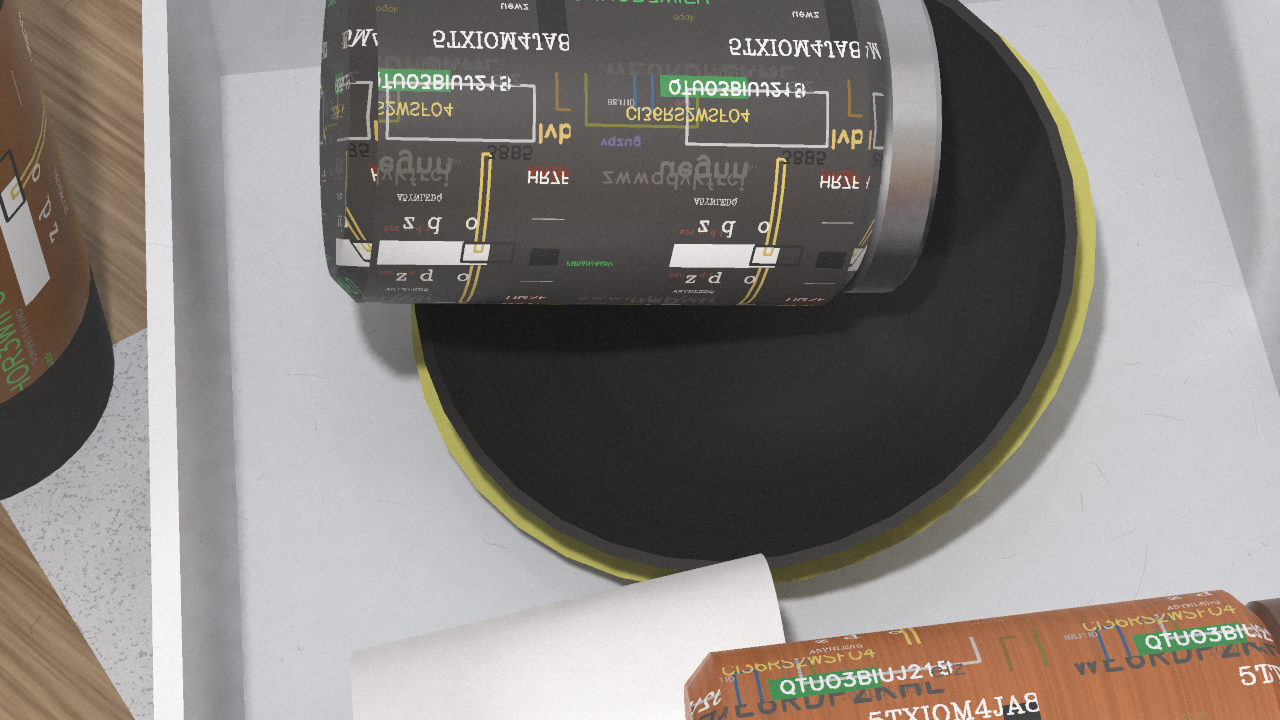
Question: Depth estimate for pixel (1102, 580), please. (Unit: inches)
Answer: approx. 29.2 inches

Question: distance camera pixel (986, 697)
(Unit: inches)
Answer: approx. 22.2 inches

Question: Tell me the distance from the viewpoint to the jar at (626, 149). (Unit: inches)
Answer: approx. 26.2 inches

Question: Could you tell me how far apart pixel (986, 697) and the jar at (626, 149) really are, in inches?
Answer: approx. 6.8 inches

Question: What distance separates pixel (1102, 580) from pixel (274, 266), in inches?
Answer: approx. 9.9 inches

